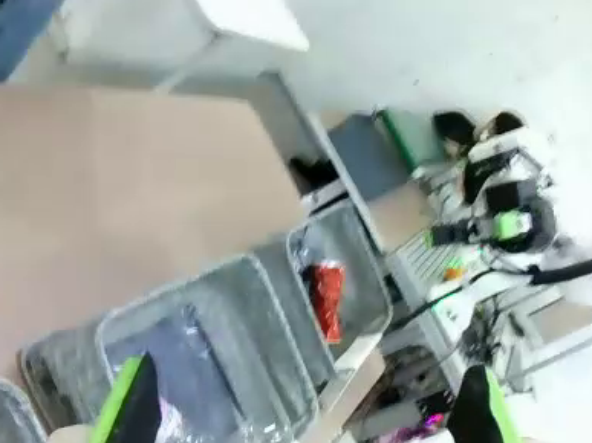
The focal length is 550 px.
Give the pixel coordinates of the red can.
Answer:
(326, 301)

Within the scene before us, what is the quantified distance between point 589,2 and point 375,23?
136.6 cm

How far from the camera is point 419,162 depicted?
1948 millimetres

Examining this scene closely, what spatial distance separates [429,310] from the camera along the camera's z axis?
2.00 meters

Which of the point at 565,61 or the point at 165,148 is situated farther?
the point at 565,61

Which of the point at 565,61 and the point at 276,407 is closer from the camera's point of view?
the point at 276,407

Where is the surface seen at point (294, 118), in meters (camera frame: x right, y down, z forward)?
(-0.007, -0.678, 3.599)

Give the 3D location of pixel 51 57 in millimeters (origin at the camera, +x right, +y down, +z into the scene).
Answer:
(-980, -672, 2025)

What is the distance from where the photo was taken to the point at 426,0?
3204 mm

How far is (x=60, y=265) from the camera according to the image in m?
0.54

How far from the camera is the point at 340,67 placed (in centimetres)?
354.8

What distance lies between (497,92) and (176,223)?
2946 millimetres

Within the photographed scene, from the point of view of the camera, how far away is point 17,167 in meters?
0.55

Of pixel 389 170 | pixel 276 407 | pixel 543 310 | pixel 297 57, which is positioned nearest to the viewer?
pixel 276 407

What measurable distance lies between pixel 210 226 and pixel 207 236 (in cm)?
2.0

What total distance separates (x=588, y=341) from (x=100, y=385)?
7.267 ft

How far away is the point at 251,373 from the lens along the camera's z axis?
650 mm

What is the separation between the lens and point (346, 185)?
195.2 cm
